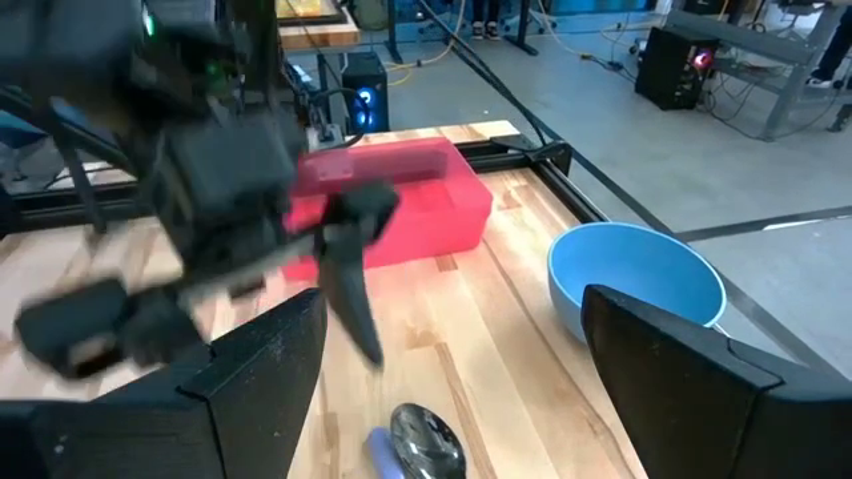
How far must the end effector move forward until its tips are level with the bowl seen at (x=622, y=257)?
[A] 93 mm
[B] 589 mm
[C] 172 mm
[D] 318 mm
D

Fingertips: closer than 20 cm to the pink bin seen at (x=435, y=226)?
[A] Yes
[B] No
B

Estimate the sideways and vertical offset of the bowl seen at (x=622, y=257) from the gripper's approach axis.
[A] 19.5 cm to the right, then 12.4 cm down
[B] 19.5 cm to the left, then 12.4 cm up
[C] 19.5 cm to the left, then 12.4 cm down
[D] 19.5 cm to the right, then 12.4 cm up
A

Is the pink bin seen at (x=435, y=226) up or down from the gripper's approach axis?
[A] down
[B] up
A

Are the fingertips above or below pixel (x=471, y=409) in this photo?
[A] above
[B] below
A

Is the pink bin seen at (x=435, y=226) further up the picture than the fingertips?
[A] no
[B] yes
B

